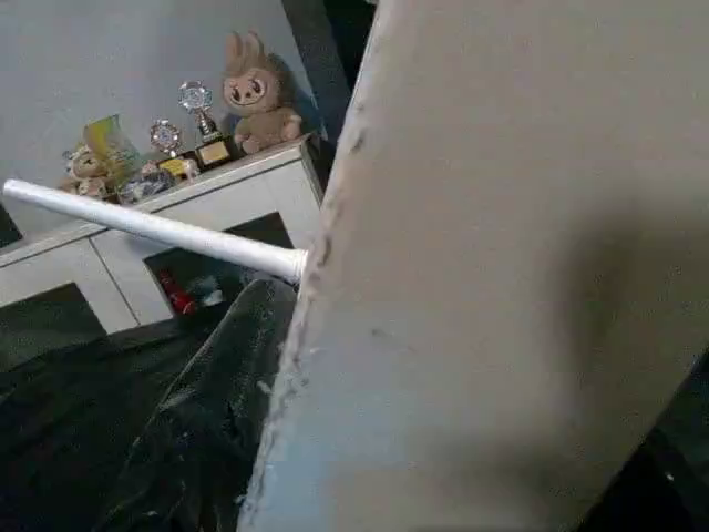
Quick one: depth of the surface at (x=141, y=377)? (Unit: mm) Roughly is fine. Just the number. 461
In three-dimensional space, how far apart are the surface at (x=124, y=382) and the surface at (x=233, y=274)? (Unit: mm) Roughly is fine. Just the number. 266
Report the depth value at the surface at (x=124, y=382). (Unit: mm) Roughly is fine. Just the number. 465
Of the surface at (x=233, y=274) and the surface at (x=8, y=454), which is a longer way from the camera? surface at (x=233, y=274)
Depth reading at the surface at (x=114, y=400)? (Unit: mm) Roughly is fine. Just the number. 427
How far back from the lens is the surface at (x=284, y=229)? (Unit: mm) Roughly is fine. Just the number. 626
